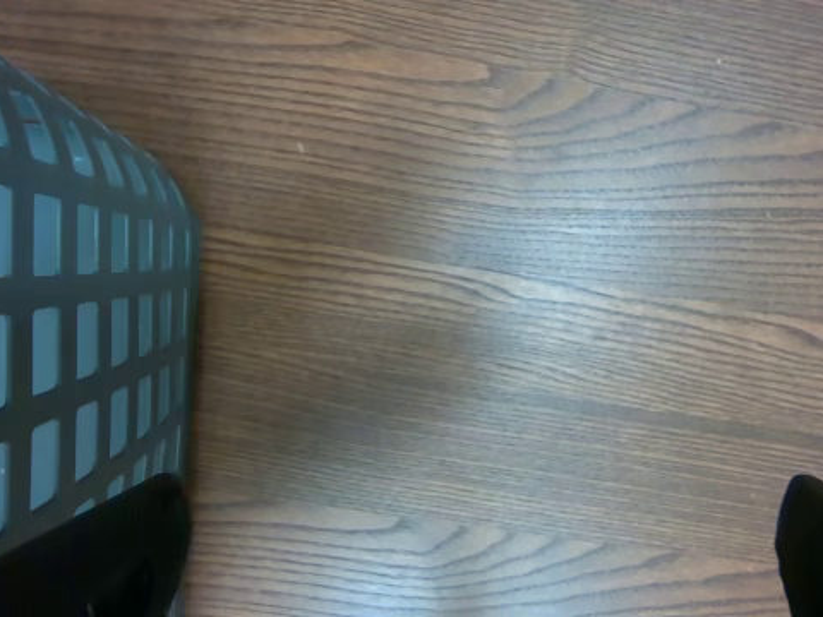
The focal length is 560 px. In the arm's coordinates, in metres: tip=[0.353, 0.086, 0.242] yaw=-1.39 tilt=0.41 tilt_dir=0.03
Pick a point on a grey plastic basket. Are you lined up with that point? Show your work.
Grey plastic basket: at (64, 228)
Going straight down, the gripper lands at: (447, 343)
Offset right in the image ~ -0.126 m
Offset up in the image ~ 0.055 m
Image right, in the arm's axes = (cos(yaw), sin(yaw)) = (cos(-1.39), sin(-1.39)) = (0.180, -0.984)
Image up, in the arm's axes = (-sin(yaw), cos(yaw)) = (0.984, 0.180)
Move = offset right * image right + offset up * image up = -0.126 * (0.180, -0.984) + 0.055 * (0.984, 0.180) = (0.031, 0.134) m
New position = tip + move = (0.353, 0.086) + (0.031, 0.134) = (0.384, 0.220) m
Distance to move = sqrt(0.031**2 + 0.134**2) = 0.138 m
Lined up (within 0.02 m)? 0.138 >= 0.02, so no
